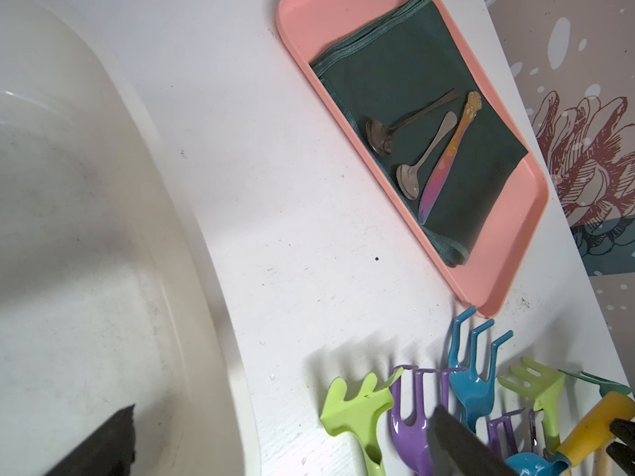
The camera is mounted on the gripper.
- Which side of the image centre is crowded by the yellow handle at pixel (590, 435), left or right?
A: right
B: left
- A
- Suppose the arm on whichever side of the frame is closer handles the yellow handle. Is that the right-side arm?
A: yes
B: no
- A
